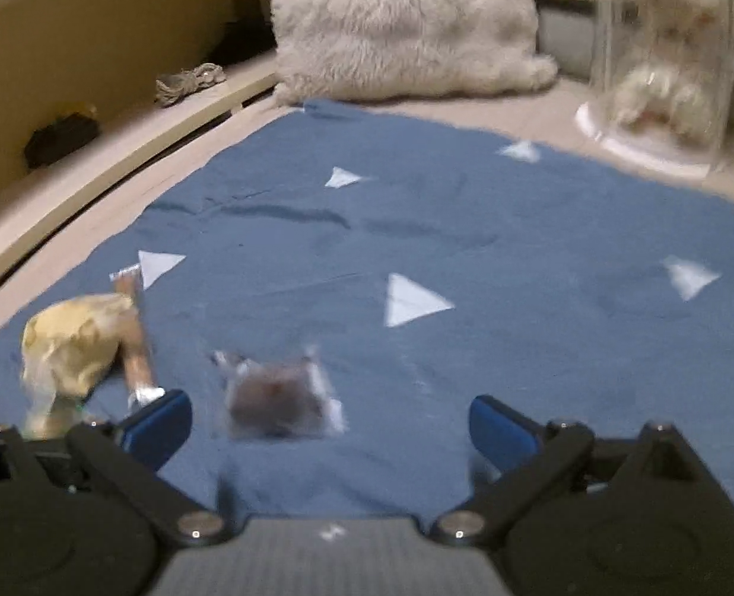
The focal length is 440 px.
> How far from the camera would you say the spot at column 534, row 51 is?
19 inches
> Say the depth of the spot at column 274, row 395.
7 inches
> What's the z-distance of the spot at column 194, row 182 from the camera?
14 inches
